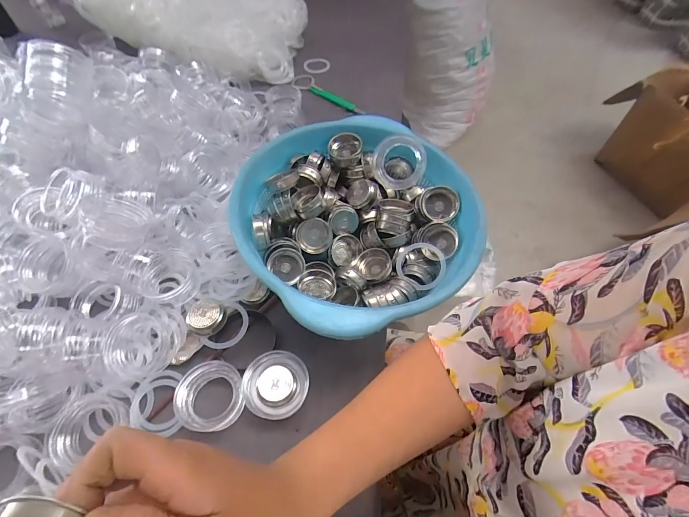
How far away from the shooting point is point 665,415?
18.0 centimetres

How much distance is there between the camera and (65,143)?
18.47 inches

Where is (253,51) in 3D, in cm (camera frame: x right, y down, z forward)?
(-18.4, -42.1, 70.8)

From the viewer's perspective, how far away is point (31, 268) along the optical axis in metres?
0.418

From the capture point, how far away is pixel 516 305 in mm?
259

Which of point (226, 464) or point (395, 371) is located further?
point (395, 371)

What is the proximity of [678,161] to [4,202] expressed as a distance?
1.894m

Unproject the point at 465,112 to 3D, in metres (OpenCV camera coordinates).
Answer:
(0.556, -0.671, 1.596)

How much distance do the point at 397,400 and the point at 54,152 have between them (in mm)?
540

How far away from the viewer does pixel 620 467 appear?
0.185 m

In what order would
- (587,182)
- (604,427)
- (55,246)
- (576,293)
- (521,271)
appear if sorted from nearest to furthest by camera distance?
(604,427)
(576,293)
(55,246)
(521,271)
(587,182)

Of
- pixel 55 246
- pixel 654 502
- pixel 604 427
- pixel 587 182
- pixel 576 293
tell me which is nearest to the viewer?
pixel 654 502

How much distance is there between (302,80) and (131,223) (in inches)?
20.38

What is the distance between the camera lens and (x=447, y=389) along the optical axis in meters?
0.248

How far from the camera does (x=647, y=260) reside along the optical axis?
20.7 cm

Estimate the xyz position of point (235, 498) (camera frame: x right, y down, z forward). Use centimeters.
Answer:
(-5.3, 11.7, 16.9)

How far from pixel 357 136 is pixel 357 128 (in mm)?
11

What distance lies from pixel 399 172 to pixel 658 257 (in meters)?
0.336

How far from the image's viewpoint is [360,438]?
0.214 meters

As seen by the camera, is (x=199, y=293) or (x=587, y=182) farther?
(x=587, y=182)

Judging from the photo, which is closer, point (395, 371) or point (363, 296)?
point (395, 371)

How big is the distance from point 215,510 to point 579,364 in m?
0.233

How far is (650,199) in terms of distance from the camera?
132.4 cm
